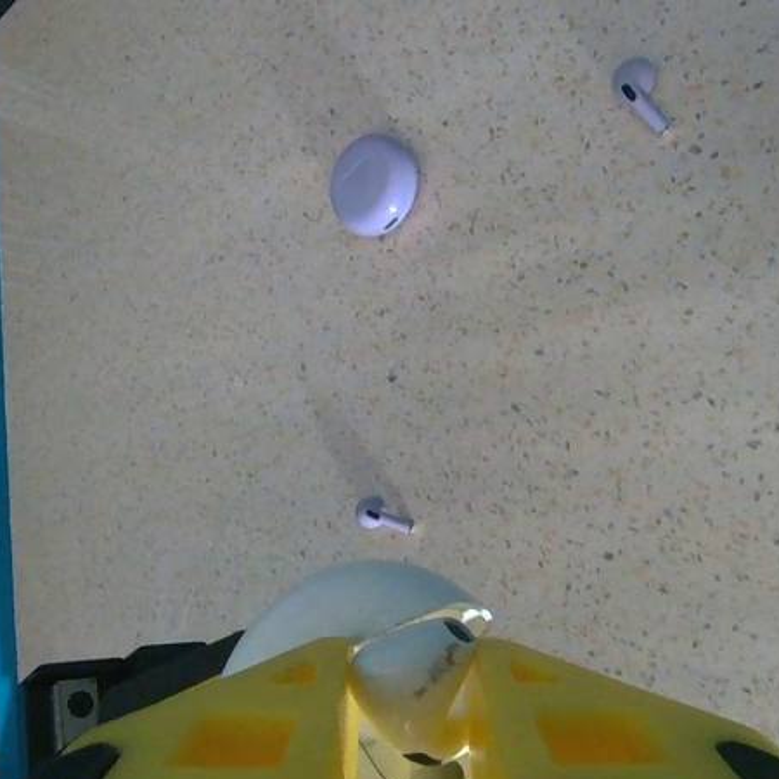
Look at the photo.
how far is the round lavender case located at column 374, row 184 in front of gripper along the direction its pointing
Answer in a sentence.

In the gripper's forward direction, the gap from the tips to the round lavender case located at column 374, row 184 measures 10.9 inches.

How far left or right of the fingertips is the round lavender case located at column 374, row 184? Answer in a sentence.

Measured left/right from the fingertips, the round lavender case located at column 374, row 184 sits 0.6 inches left.

move needed by the fingertips to reach the white earbud located at column 411, row 667, gripper frame
Answer in a sentence.

Relative to the gripper's fingertips, the white earbud located at column 411, row 667 is positioned 0.0 inches left, 0.2 inches up and 0.1 inches back.

